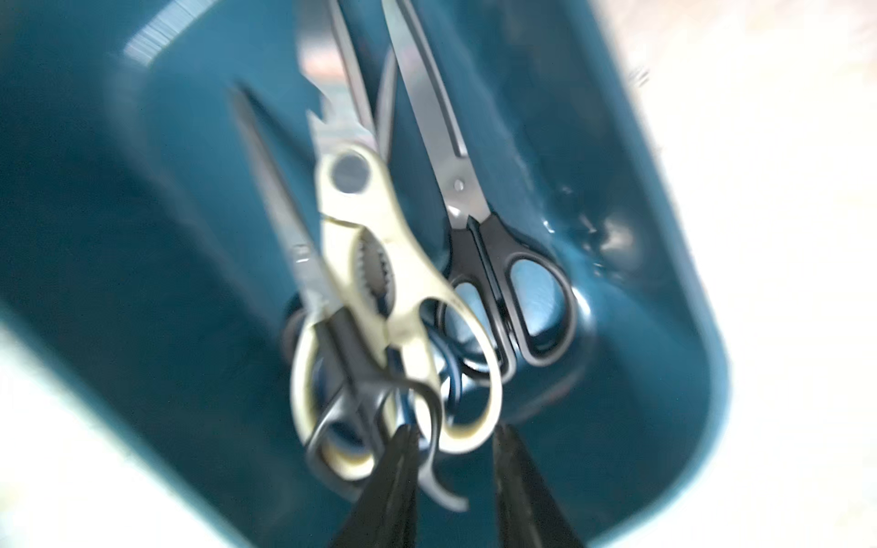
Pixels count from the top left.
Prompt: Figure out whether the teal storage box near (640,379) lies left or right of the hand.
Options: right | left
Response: right

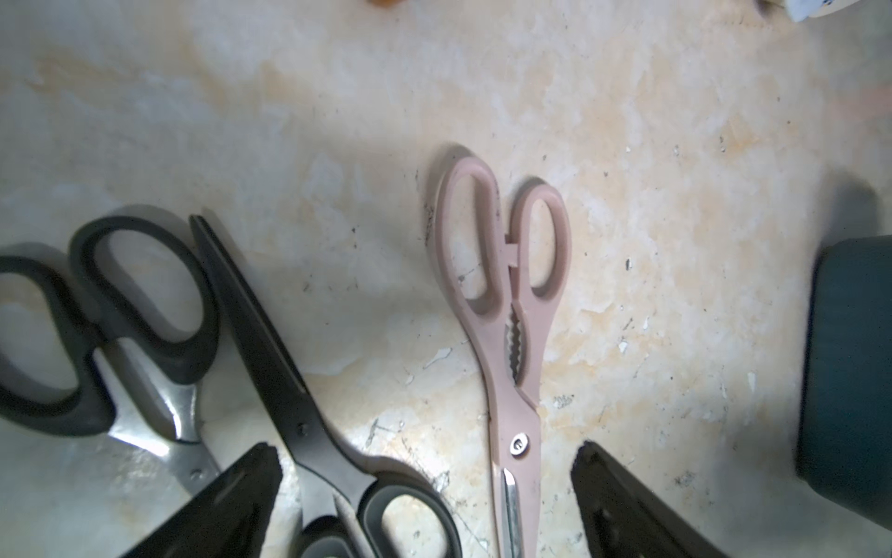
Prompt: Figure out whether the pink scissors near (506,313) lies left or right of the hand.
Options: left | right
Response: right

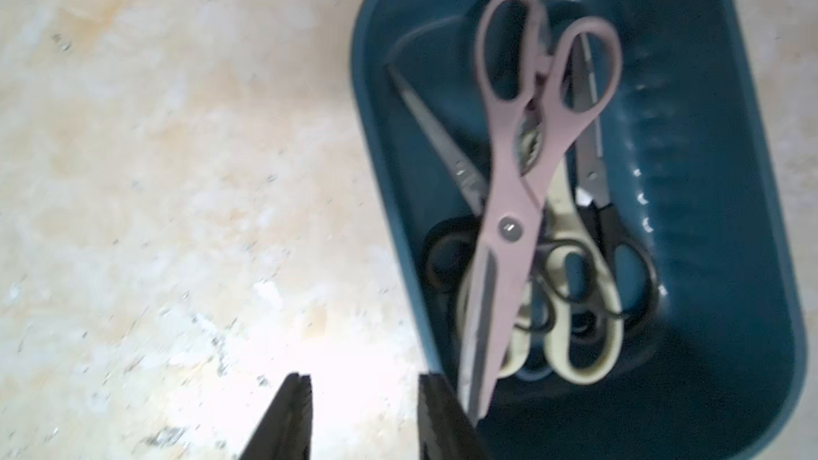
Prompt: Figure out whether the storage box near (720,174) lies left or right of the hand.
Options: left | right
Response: right

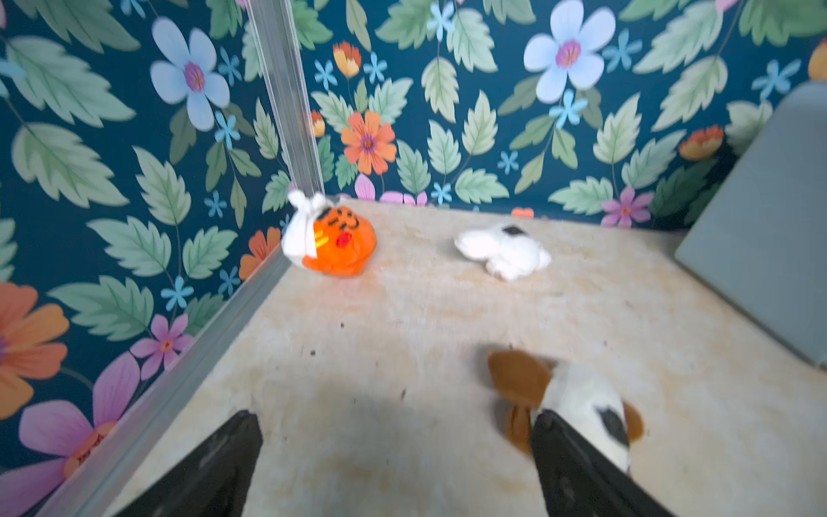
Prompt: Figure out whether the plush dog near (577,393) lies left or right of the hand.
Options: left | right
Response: right

